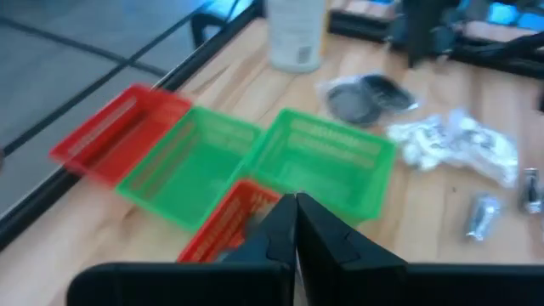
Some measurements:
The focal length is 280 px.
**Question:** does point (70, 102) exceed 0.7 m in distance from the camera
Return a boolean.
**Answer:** true

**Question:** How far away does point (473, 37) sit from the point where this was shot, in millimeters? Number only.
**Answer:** 535

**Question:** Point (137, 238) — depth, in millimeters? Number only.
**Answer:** 319

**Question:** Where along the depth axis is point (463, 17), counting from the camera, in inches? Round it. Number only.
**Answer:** 22

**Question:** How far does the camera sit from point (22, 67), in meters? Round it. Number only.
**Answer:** 2.00

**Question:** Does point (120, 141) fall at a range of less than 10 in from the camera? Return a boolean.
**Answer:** false

